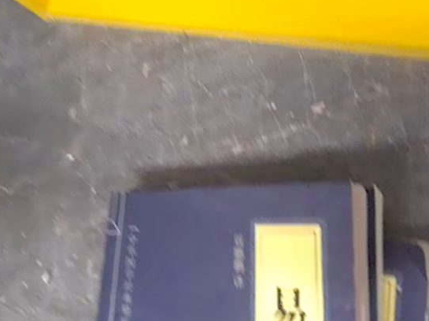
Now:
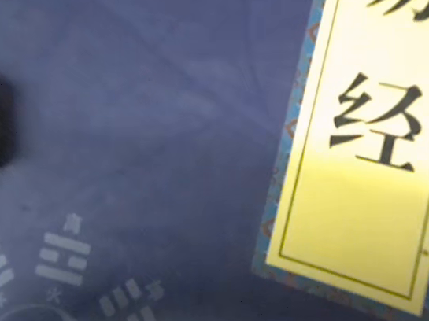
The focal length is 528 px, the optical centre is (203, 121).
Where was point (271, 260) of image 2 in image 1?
out of view
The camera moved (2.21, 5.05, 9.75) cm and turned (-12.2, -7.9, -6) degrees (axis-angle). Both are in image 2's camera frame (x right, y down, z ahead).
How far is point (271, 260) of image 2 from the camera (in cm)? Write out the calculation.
Match in image 1: out of view, so can't triangulate
Depth by eye ≈ 10.0 cm
